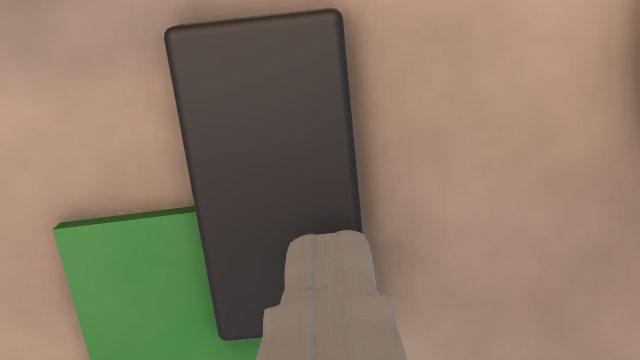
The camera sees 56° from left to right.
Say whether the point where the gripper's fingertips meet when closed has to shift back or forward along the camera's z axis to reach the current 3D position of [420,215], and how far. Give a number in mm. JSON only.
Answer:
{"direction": "forward", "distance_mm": 29}

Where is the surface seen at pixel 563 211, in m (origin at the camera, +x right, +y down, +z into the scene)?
(0.078, 0.010, 0.195)

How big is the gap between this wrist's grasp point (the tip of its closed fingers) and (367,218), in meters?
0.033

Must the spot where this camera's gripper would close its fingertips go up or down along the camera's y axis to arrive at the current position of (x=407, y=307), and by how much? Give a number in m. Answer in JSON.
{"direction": "down", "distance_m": 0.021}

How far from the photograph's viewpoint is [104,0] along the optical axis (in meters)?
0.175

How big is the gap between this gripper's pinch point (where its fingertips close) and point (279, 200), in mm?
25

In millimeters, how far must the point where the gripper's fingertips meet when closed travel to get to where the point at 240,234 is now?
32

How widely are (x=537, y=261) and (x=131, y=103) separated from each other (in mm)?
140

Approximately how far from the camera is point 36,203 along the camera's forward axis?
0.639ft

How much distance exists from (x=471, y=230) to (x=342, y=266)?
0.070 metres

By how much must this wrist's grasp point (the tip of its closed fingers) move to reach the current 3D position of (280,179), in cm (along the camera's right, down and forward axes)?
(-1.4, -2.2, 1.0)

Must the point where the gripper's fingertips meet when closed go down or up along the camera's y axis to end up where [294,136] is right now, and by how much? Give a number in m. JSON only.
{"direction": "up", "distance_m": 0.035}

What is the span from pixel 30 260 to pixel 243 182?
0.268ft

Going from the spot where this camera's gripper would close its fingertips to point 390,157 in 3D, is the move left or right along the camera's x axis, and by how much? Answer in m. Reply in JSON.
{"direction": "right", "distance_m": 0.019}

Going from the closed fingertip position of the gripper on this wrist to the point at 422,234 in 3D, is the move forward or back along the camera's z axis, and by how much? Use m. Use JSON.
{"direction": "forward", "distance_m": 0.031}

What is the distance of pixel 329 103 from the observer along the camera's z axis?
170 millimetres

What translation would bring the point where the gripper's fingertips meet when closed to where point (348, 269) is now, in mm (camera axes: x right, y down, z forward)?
(4, -1, -26)

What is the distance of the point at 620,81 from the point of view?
18.2cm

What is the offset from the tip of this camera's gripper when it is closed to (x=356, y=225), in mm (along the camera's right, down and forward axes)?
(8, -9, 15)

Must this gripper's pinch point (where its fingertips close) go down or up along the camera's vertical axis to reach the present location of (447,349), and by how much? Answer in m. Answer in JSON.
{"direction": "down", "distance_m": 0.037}
